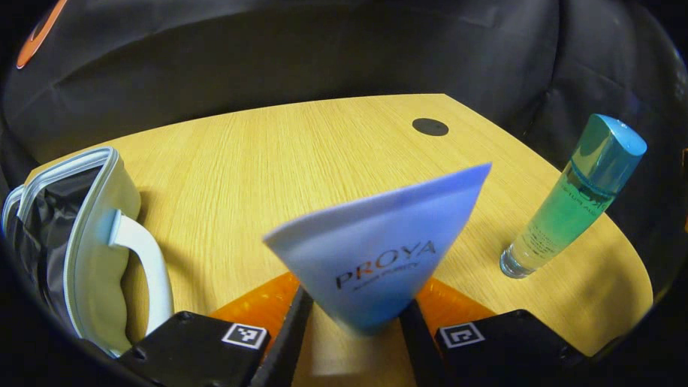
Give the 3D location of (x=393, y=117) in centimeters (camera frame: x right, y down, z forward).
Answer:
(7.2, -12.6, 32.7)

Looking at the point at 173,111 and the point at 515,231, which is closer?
the point at 515,231

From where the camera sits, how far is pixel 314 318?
0.436ft

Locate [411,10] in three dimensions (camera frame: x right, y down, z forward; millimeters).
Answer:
(109, -342, 270)

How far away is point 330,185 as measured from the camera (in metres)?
0.22

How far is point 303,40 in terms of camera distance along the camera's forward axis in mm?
282

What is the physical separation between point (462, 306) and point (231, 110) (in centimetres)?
40.7

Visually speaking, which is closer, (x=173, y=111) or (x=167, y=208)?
(x=167, y=208)

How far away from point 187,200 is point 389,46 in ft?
1.27

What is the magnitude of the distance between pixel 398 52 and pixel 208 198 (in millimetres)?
380

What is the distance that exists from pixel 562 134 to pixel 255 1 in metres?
0.71

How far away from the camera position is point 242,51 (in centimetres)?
26.7

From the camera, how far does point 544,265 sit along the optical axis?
14.6cm

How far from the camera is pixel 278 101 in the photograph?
355 millimetres

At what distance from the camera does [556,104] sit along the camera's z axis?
1.133ft

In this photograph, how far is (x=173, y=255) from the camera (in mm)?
157

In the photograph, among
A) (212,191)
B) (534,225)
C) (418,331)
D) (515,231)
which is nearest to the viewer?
(418,331)
